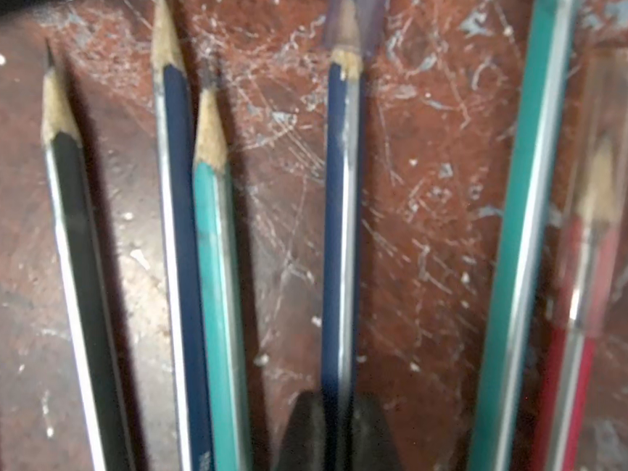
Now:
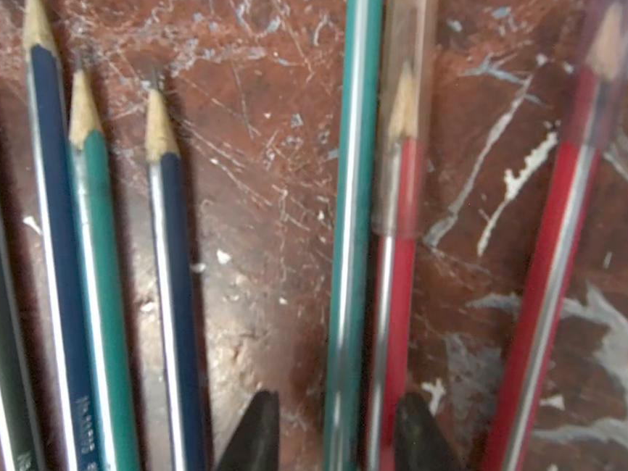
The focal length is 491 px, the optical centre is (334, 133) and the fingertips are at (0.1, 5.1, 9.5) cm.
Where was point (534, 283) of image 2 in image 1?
out of view
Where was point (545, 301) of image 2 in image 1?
out of view
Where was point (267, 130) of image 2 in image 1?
[412, 178]
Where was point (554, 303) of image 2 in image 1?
out of view
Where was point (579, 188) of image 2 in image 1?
out of view
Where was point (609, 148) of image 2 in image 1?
out of view
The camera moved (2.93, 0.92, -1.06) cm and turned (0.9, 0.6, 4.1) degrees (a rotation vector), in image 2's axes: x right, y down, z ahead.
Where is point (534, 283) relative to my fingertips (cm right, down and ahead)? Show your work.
In image 1: out of view, so can't triangulate
Depth by eye ≈ 9.8 cm
Right of the camera ≈ 4.0 cm
Down from the camera ≈ 2.8 cm
Offset = (right, down, depth) − fingertips = (4.0, 2.8, 9.8) − (0.1, 5.1, 9.5) = (3.9, -2.3, 0.3) cm
Would the fingertips close on that exact spot? no
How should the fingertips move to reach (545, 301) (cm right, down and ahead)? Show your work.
In image 1: out of view, so can't triangulate
Depth by eye ≈ 9.6 cm
Right of the camera ≈ 4.1 cm
Down from the camera ≈ 3.1 cm
Offset = (right, down, depth) − fingertips = (4.1, 3.1, 9.6) − (0.1, 5.1, 9.5) = (4.0, -2.0, 0.1) cm
Would the fingertips close on that exact spot? maybe
